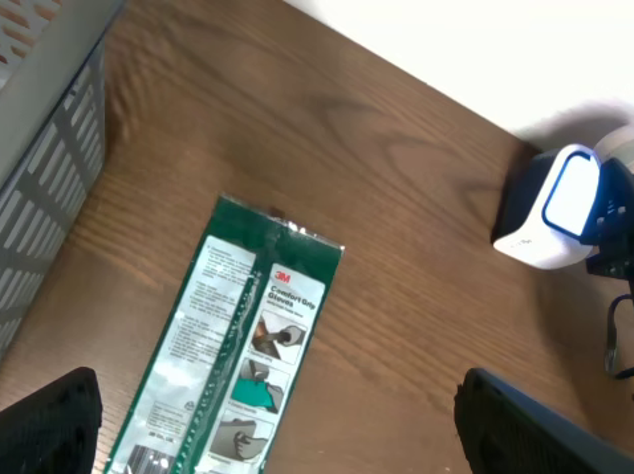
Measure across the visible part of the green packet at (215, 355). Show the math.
Actual span ≈ 13.6 cm
Edge pixels: (162, 333), (293, 387)
Apparent span = sqrt((293 - 162)^2 + (387 - 333)^2) = 142 px
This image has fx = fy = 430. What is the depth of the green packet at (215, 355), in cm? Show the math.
Distance from the camera = focal length * actual span / apparent span = 430 * 13.6 / 142 = 41.2 cm
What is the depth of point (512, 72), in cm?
46.4
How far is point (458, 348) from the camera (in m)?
0.482
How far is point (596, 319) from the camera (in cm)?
53.6
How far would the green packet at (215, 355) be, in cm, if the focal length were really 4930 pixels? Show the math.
Distance from the camera = focal length * actual span / apparent span = 4930 * 13.6 / 142 = 472.2 cm
